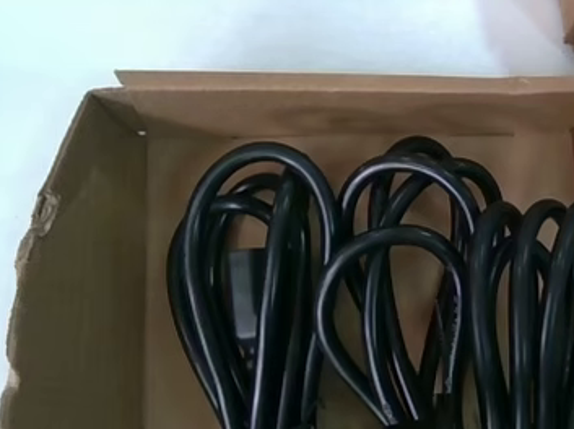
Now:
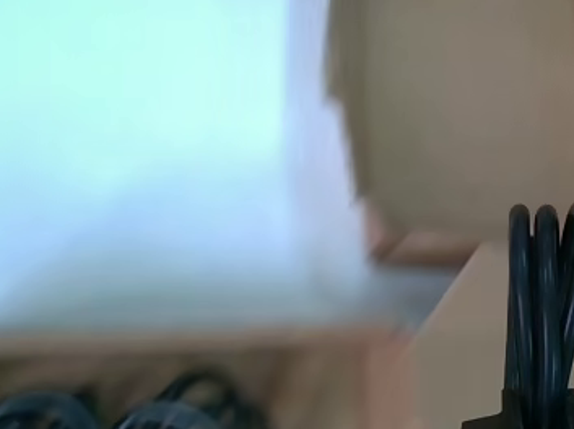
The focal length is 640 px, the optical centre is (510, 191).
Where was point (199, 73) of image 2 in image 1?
out of view
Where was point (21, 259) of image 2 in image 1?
[209, 40]
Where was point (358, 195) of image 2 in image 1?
out of view
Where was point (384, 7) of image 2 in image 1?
out of view
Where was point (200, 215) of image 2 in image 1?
out of view
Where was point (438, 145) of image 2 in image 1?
out of view
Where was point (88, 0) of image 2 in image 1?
out of view
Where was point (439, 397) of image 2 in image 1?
out of view
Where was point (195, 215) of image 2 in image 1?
out of view
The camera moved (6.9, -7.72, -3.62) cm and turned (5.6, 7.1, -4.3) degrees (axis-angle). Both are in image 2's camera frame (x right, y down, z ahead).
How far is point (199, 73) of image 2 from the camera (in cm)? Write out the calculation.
Same point in image 1: out of view, so can't triangulate
Depth: about 34.2 cm
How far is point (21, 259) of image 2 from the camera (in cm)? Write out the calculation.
Same point in image 1: (209, 40)
Lens distortion: too large to triangulate
Depth: about 28.1 cm
